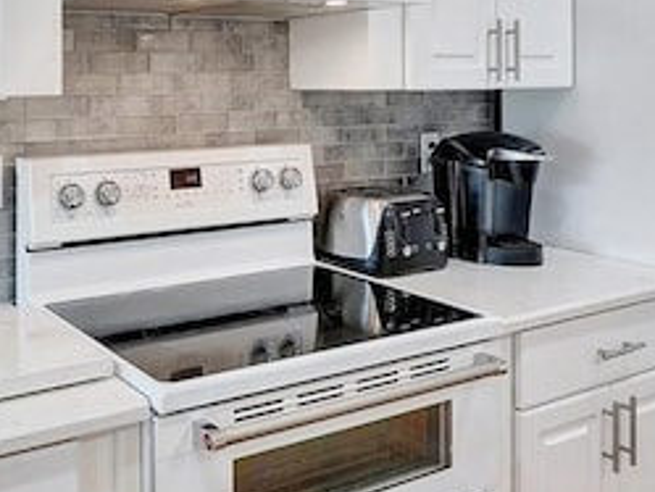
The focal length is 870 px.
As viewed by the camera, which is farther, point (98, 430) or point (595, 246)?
point (595, 246)

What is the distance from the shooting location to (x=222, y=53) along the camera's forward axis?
6.97 feet

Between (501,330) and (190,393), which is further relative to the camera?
(501,330)

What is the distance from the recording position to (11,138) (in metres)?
1.78

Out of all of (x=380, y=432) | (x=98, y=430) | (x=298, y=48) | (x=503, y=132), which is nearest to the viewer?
(x=98, y=430)

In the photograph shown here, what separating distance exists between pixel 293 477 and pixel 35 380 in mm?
520

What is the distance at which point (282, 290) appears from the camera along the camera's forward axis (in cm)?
200

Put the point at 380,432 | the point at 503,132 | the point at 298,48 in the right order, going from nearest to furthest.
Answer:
the point at 380,432
the point at 298,48
the point at 503,132

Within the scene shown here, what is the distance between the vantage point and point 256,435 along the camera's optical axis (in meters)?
1.45

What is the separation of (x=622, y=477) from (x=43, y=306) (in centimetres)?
139

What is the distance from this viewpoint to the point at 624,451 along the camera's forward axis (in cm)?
222

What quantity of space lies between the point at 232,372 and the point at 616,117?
1.46 metres

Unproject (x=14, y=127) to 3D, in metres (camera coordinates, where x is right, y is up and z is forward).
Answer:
(-0.68, 0.25, 1.78)

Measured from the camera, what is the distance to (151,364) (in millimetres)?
1485

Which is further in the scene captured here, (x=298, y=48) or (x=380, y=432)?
(x=298, y=48)

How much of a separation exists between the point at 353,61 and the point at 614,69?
75cm

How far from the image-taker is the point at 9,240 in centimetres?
180

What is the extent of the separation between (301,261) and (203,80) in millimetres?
511

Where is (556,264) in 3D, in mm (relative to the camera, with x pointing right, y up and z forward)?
(572, -38, 2423)

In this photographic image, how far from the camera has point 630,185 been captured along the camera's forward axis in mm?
2451

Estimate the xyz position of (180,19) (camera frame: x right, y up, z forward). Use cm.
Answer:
(-36, 55, 203)

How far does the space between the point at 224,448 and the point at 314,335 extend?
0.34 metres

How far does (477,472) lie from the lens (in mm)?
1864
